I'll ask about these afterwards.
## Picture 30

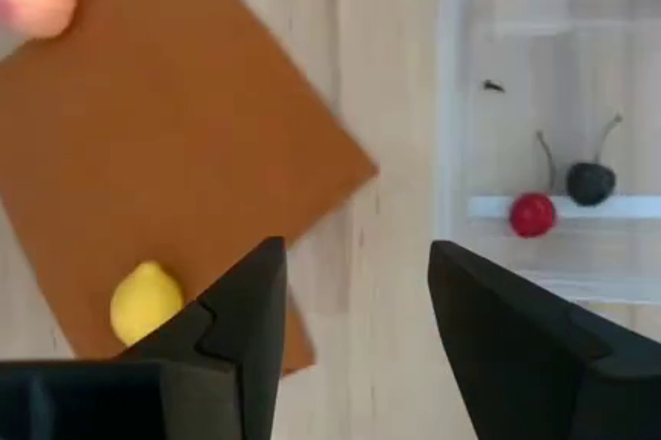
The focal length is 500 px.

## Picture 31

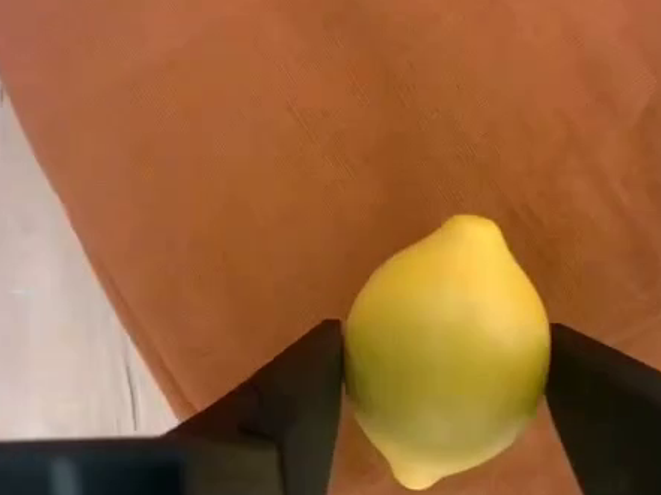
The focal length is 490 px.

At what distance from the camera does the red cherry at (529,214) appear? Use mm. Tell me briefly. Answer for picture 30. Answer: About 271 millimetres from the camera.
